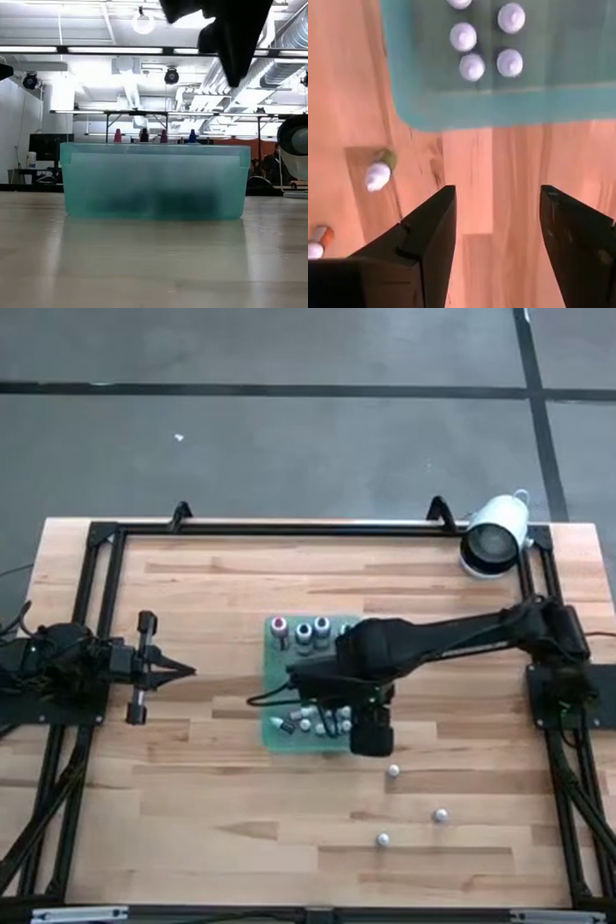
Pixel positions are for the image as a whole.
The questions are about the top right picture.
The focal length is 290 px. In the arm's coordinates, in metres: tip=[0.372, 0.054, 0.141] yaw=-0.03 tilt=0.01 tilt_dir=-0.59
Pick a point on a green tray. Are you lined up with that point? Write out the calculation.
Green tray: pixel (541, 101)
Spot straight below the gripper: (482, 105)
Gap right in the picture ≈ 0.051 m
Gap up in the picture ≈ 0.005 m
Picture right, in the arm's axes = (cos(yaw), sin(yaw)) = (cos(-0.03), sin(-0.03)) = (1.000, -0.030)
Picture up, in the arm's axes = (-sin(yaw), cos(yaw)) = (0.030, 1.000)
Move = gap right × picture right + gap up × picture up = 0.051 × (1.000, -0.030) + 0.005 × (0.030, 1.000) = (0.051, 0.003) m
Target = tip + move = (0.372, 0.054) + (0.051, 0.003) = (0.423, 0.057) m
Length of the move = √(0.051² + 0.003²) = 0.051 m
Lined up (within 0.02 m)? 0.051 ≥ 0.02, so no
